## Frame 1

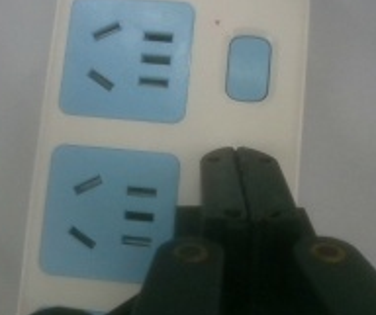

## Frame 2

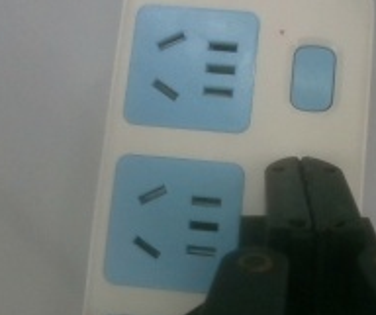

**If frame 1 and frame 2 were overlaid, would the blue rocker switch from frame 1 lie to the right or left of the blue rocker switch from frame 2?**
Left

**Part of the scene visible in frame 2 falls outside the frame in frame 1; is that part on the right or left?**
Left

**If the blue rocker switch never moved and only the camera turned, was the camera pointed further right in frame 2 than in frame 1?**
No

